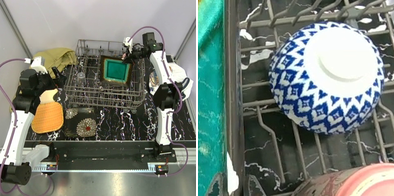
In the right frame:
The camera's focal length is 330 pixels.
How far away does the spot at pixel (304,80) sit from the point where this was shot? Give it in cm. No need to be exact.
Close to 30 cm.
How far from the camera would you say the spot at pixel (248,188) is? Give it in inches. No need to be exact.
Roughly 4 in from the viewpoint.
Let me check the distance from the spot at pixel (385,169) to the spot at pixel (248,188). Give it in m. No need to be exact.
About 0.13 m, straight-line.
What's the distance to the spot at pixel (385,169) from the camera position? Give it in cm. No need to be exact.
That's 22 cm.
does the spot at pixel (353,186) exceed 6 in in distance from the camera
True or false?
true
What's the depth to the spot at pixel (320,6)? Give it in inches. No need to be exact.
17 in.
